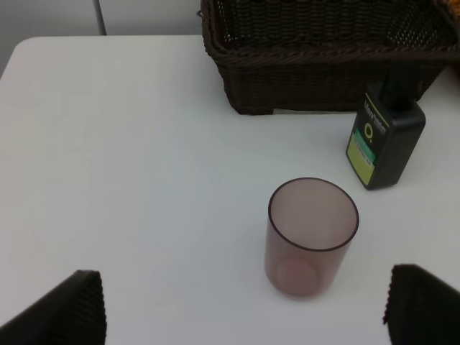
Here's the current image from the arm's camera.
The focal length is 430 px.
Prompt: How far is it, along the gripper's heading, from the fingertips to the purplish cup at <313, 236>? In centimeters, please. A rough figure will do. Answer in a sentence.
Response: Moving straight along its axis, the tool tip reaches the level of the purplish cup at <313, 236> after 24cm.

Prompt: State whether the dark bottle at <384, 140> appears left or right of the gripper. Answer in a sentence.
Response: To grasp the dark bottle at <384, 140>, the jaws have to slide right.

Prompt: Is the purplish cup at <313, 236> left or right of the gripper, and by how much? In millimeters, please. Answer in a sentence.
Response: The left/right gap between the gripper fingers and the purplish cup at <313, 236> measures 70mm to the right.

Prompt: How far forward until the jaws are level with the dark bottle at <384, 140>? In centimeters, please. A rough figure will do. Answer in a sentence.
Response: Along the tool axis, the dark bottle at <384, 140> sits beyond the tool tip by 28cm.

